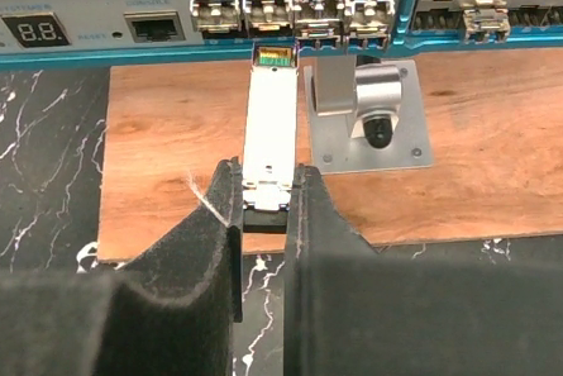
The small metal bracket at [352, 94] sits 15.8 inches from the camera.
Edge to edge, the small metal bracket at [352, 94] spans 3.9 inches.
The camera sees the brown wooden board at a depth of 17.9 inches.
